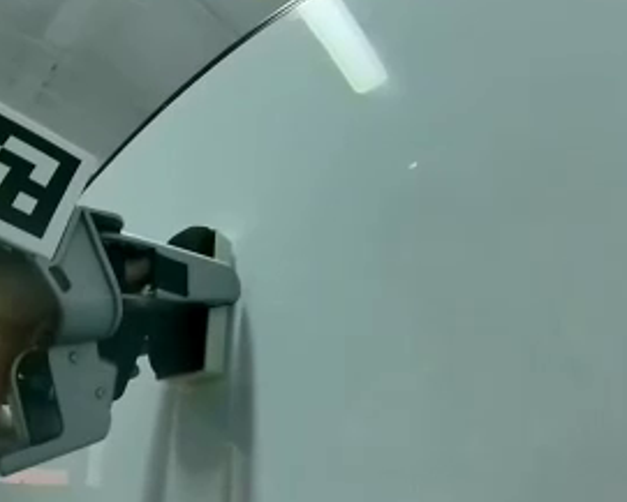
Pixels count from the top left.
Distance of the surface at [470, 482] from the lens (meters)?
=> 0.120
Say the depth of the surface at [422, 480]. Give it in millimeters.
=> 129
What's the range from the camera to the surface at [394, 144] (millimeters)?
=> 233
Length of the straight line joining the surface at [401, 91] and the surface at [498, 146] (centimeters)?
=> 8.8
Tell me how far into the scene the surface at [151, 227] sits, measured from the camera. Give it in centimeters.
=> 36.1
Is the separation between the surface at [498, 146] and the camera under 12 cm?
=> No
